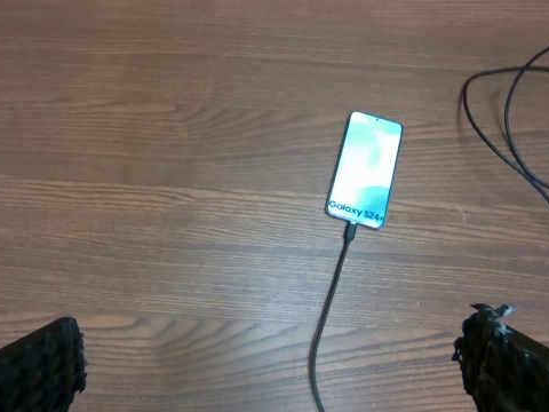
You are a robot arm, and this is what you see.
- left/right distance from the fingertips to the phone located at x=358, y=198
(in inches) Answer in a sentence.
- The lateral move that lines the hand up with the phone located at x=358, y=198 is 4.9 inches to the right.
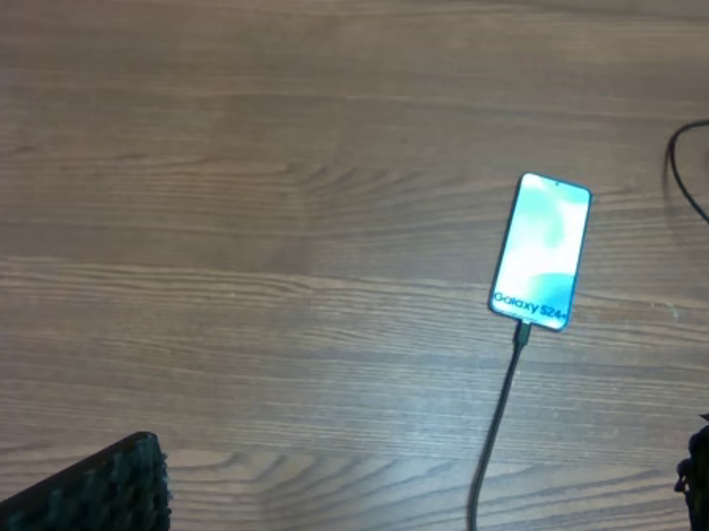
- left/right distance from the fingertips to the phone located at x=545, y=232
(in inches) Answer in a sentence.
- The lateral move that lines the hand up with the phone located at x=545, y=232 is 5.2 inches to the right.
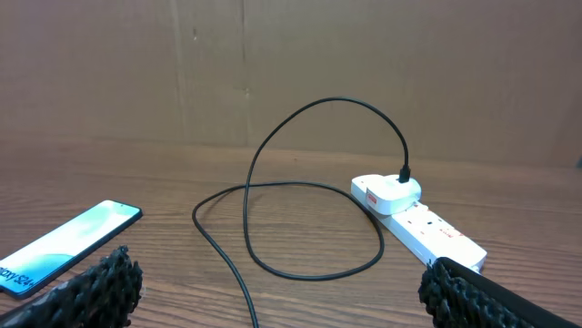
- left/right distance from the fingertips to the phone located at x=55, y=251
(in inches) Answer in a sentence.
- The lateral move that lines the hand up with the phone located at x=55, y=251 is 10.8 inches to the left.
